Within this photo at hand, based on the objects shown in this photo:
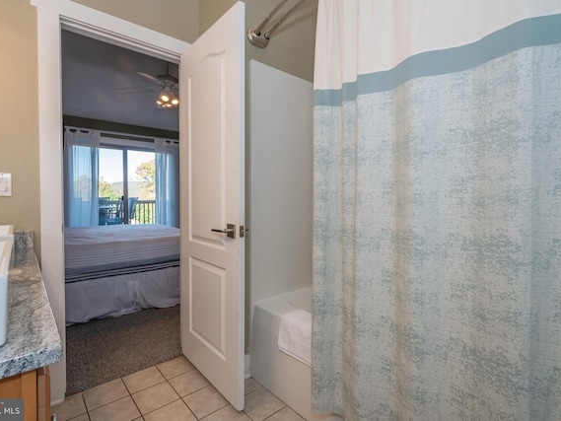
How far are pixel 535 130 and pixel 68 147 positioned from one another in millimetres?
5830

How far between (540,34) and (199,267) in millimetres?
1704

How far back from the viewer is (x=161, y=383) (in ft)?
5.58

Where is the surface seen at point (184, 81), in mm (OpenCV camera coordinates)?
(-620, -833, 1838)

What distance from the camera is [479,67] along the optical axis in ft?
2.90

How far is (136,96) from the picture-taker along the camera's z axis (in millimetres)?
4057

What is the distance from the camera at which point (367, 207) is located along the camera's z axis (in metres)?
1.14

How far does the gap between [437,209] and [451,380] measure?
0.55 metres

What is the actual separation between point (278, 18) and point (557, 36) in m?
1.56

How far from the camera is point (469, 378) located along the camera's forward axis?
91cm

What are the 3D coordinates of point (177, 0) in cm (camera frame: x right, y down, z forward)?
(-67, -137, 185)

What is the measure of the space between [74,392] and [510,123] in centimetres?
233

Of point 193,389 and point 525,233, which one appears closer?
point 525,233

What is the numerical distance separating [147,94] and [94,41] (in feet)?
4.74

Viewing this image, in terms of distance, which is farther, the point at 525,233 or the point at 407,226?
the point at 407,226

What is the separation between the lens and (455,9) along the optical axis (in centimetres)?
92

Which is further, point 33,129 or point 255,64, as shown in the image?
point 255,64

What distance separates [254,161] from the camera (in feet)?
5.74

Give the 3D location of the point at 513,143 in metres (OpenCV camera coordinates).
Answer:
(0.64, -0.19, 0.82)

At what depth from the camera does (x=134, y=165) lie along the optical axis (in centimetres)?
572

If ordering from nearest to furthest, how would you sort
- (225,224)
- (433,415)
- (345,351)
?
(433,415), (345,351), (225,224)

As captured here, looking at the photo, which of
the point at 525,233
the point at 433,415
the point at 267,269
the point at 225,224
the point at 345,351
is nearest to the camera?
the point at 525,233

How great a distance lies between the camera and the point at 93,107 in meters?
4.46
